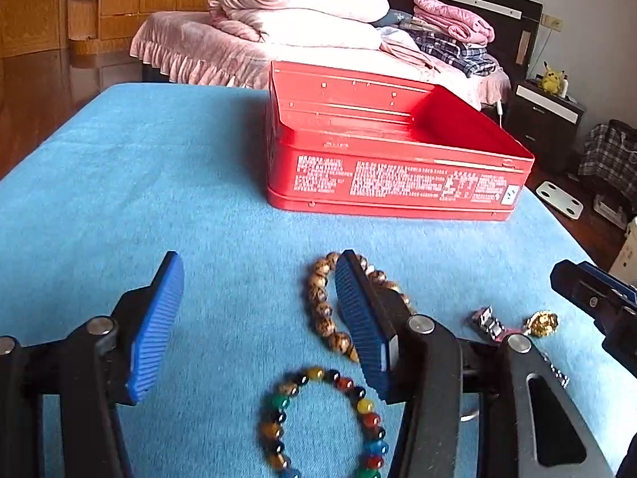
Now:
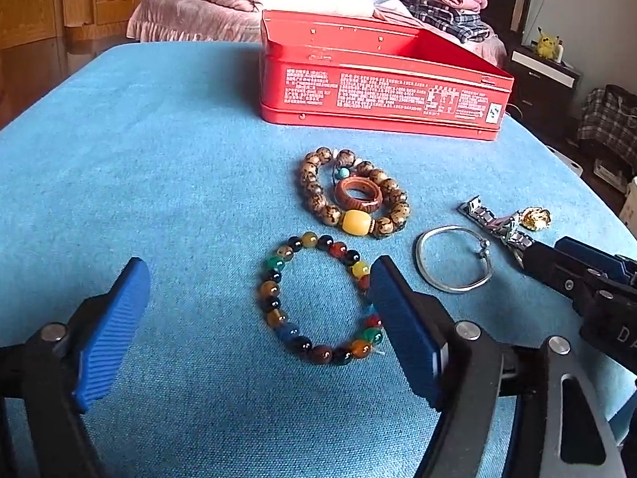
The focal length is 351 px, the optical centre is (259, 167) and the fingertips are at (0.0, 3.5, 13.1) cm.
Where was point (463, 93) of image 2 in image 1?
[482, 178]
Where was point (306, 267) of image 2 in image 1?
[311, 402]
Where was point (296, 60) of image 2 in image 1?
[310, 147]
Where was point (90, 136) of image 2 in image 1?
[81, 215]
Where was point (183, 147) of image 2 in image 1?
[183, 242]
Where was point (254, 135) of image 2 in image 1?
[259, 226]
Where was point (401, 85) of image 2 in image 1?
[419, 173]
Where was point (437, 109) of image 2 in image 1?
[453, 195]
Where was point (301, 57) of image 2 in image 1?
[315, 144]
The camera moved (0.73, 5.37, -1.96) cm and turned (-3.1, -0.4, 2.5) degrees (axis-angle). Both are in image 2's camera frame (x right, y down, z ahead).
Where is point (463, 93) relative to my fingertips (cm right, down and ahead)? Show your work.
Same point in image 1: (482, 178)
Lens distortion: too large to triangulate
Estimated depth: about 27.4 cm
Right of the camera: about 18.6 cm
Down from the camera: about -6.7 cm
Offset = (right, down, depth) - fingertips = (18.6, -6.7, 27.4) - (0.0, 3.5, 13.1) = (18.6, -10.2, 14.3) cm
Between the fingers? no
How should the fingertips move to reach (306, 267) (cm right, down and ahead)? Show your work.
Same point in image 1: (311, 402)
Lens distortion: too large to triangulate
Estimated depth: about 16.1 cm
Right of the camera = (x - centre x) * depth / focal length = (306 - 259) * 16.1 / 351 = 2.2 cm
Down from the camera = (y - centre y) * depth / focal length = (267 - 167) * 16.1 / 351 = 4.6 cm
Offset = (right, down, depth) - fingertips = (2.2, 4.6, 16.1) - (0.0, 3.5, 13.1) = (2.2, 1.1, 3.0) cm
Between the fingers? no
